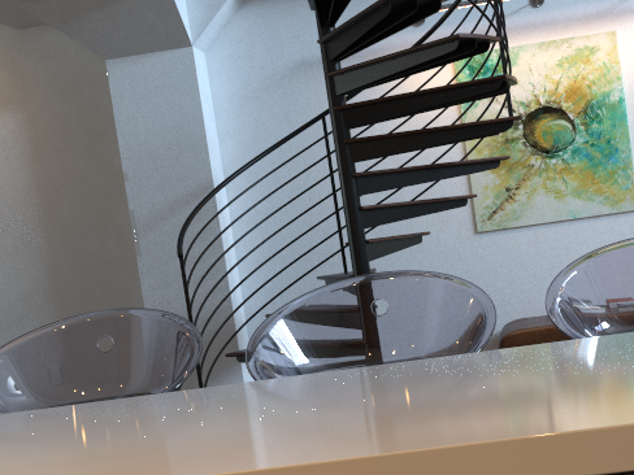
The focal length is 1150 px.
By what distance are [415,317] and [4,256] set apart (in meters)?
6.32

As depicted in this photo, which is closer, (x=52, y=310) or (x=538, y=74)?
(x=538, y=74)

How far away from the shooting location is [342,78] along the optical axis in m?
6.38

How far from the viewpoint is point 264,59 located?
8.05 metres

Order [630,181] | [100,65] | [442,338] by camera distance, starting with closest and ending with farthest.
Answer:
[442,338]
[630,181]
[100,65]

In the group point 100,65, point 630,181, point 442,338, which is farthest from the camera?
point 100,65

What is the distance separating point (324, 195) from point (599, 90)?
6.53 feet

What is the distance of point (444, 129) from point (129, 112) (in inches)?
98.1

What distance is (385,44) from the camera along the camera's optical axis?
7896 mm

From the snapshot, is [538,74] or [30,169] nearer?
[538,74]

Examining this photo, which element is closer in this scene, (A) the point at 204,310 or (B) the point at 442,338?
(B) the point at 442,338

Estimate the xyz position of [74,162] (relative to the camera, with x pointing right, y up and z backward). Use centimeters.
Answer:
(-168, 51, -829)

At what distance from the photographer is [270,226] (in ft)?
26.4

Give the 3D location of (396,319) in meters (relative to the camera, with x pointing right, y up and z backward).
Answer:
(0.18, -0.19, -2.58)

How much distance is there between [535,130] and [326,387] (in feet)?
20.0

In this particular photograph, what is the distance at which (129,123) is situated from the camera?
7907 millimetres

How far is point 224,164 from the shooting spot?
8108 millimetres

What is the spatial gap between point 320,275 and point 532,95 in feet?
6.20

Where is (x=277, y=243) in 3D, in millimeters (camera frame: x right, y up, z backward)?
(-269, -43, -8050)

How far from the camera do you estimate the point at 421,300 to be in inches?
101

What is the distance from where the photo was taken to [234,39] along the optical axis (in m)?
8.08

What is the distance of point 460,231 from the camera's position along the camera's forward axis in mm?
7826

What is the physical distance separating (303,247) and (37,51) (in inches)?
90.6
